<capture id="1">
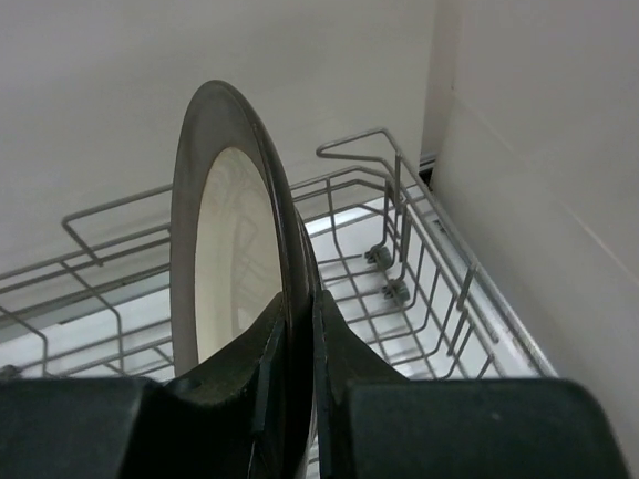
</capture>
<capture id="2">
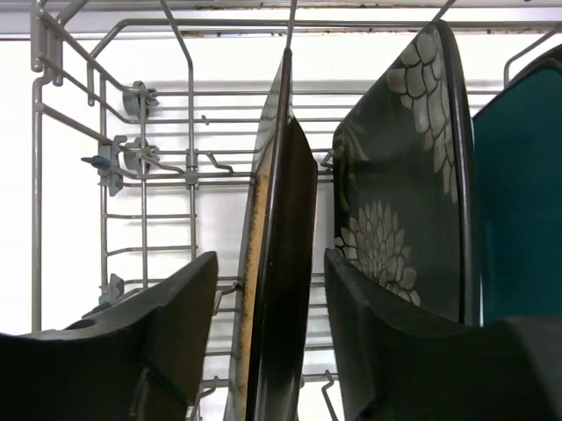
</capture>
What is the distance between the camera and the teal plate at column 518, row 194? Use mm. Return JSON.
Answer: {"estimate_mm": 239}
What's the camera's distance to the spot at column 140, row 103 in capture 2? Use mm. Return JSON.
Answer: {"estimate_mm": 314}
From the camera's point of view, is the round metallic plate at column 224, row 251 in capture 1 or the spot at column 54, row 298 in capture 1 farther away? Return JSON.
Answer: {"estimate": "spot at column 54, row 298 in capture 1"}
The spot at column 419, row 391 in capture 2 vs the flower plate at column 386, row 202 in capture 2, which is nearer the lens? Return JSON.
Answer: {"estimate": "spot at column 419, row 391 in capture 2"}
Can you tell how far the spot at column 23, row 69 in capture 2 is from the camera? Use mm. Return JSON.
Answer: {"estimate_mm": 334}
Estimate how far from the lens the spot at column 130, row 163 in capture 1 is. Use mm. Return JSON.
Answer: {"estimate_mm": 471}
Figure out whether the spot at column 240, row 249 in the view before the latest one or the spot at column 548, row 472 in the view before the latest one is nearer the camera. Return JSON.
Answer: {"estimate": "spot at column 548, row 472 in the view before the latest one"}
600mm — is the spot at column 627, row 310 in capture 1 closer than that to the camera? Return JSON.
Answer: {"estimate": true}
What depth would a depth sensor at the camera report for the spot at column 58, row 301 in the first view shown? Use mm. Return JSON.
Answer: {"estimate_mm": 561}
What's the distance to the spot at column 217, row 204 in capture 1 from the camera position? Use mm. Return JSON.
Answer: {"estimate_mm": 231}
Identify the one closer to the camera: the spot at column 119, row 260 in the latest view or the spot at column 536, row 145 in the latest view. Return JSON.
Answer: {"estimate": "spot at column 536, row 145 in the latest view"}
